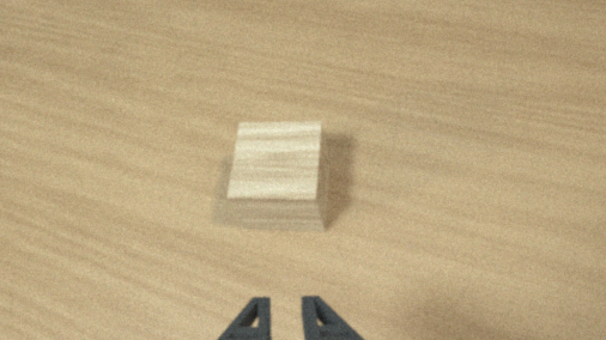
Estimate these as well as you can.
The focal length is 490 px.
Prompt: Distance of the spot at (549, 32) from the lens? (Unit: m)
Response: 0.256 m

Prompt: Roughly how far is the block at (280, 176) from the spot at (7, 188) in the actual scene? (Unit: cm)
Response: 16.8 cm

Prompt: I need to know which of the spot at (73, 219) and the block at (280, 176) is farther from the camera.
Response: the spot at (73, 219)

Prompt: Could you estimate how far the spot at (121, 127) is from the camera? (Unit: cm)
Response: 26.9 cm

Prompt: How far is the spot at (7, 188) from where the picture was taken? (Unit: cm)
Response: 26.0 cm

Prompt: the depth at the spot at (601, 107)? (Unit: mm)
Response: 233 mm

